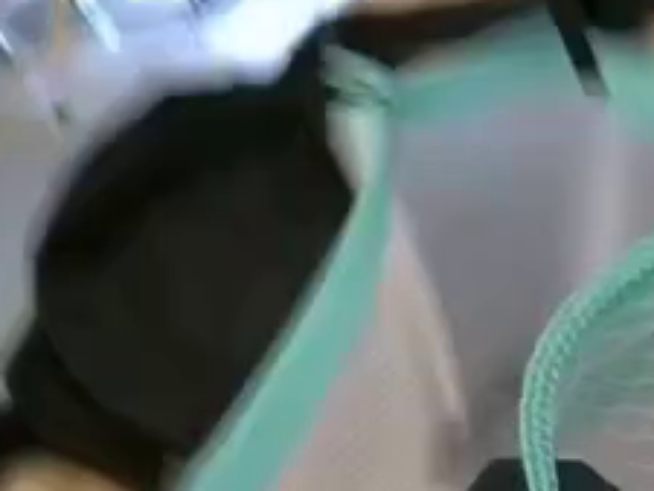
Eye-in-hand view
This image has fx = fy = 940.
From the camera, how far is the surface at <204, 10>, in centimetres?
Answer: about 353.8 cm
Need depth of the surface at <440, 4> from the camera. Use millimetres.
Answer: about 871 mm
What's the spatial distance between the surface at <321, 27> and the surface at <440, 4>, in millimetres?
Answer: about 118 mm
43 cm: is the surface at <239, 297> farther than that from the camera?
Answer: yes
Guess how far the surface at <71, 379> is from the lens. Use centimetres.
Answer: about 55.7 cm
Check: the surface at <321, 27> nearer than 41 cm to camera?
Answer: no
